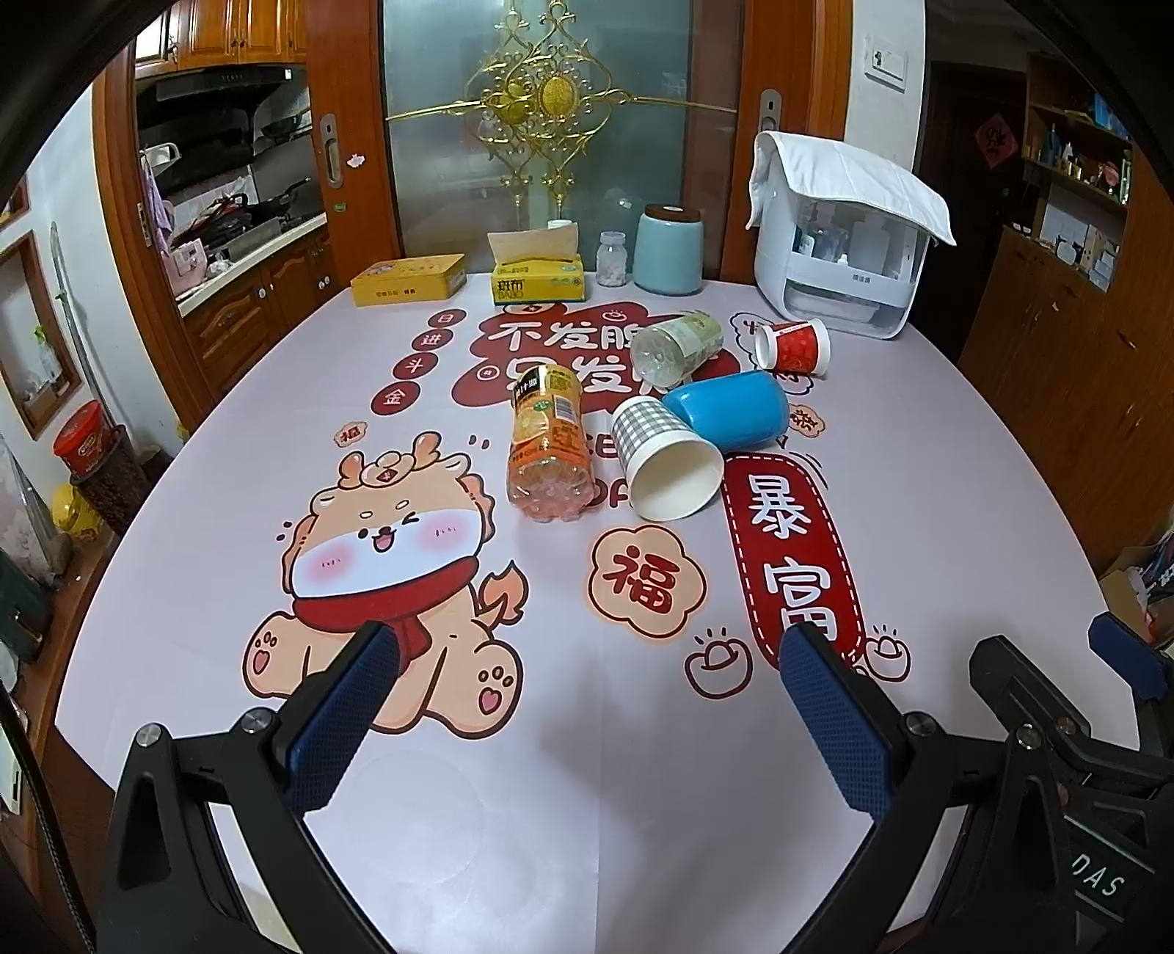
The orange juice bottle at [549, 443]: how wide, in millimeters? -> About 54 mm
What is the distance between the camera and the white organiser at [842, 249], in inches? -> About 20.3 in
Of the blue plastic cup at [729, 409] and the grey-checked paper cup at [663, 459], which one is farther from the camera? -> The blue plastic cup
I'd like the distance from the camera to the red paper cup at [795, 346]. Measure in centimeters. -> About 45.7 cm
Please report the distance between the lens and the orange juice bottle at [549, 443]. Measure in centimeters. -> About 30.4 cm
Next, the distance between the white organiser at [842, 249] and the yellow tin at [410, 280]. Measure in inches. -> About 26.3 in
